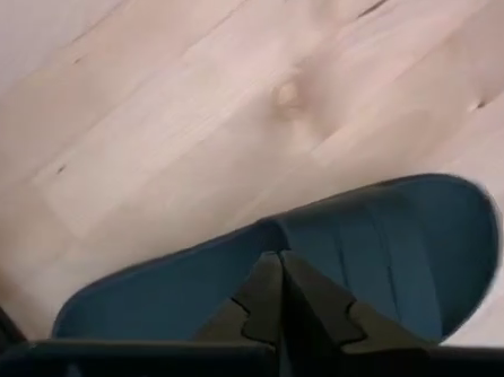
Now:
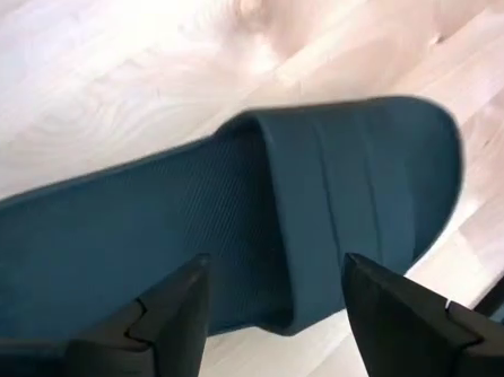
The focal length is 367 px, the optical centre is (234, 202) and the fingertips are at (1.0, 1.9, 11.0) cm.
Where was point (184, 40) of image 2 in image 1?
[228, 133]
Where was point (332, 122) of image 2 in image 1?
[349, 216]
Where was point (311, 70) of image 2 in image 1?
[346, 148]
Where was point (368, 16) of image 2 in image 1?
[401, 92]
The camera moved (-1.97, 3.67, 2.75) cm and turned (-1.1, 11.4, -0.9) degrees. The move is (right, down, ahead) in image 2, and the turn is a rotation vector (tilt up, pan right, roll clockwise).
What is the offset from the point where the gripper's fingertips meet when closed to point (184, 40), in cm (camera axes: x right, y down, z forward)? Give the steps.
Match in image 1: (228, 133)
Lens distortion: small
Corrected for the turn = (228, 133) rotated by (1.1, -11.4, 0.9) degrees = (155, 123)
Disparity in y = 123 - 40 = 83 px
Pixels from centre = 123 - 202 = -79 px
Depth = (focal length * move down - pixels from centre * move ahead) / disparity = (367 * 3.67 - (-79) * 2.75) / 83 = (1346.89 - (-217.25)) / 83 = 1564.14 / 83 = 18.8 cm
Right of the camera = (x - centre x) * depth / focal length = (184 - 234) * 18.8 / 367 = -2.6 cm
Down from the camera = (y - centre y) * depth / focal length = (40 - 202) * 18.8 / 367 = -8.3 cm
From the fingertips = (right, down, depth) - fingertips = (-2.6, -8.3, 18.8) - (1.0, 1.9, 11.0) = (-3.6, -10.2, 7.8) cm
Between the fingers? no
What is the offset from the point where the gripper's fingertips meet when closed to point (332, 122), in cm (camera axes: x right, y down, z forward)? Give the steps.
Match in image 1: (349, 216)
Lens distortion: small
Corrected for the turn = (349, 216) rotated by (1.1, -11.4, 0.9) degrees = (272, 210)
Disparity in y = 210 - 122 = 88 px
Pixels from centre = 210 - 202 = 8 px
Depth = (focal length * move down - pixels from centre * move ahead) / disparity = (367 * 3.67 - 8 * 2.75) / 88 = (1346.89 - 22) / 88 = 1324.89 / 88 = 15.1 cm
Right of the camera = (x - centre x) * depth / focal length = (332 - 234) * 15.1 / 367 = 4.0 cm
Down from the camera = (y - centre y) * depth / focal length = (122 - 202) * 15.1 / 367 = -3.3 cm
From the fingertips = (right, down, depth) - fingertips = (4.0, -3.3, 15.1) - (1.0, 1.9, 11.0) = (3.0, -5.2, 4.1) cm
Between the fingers? no
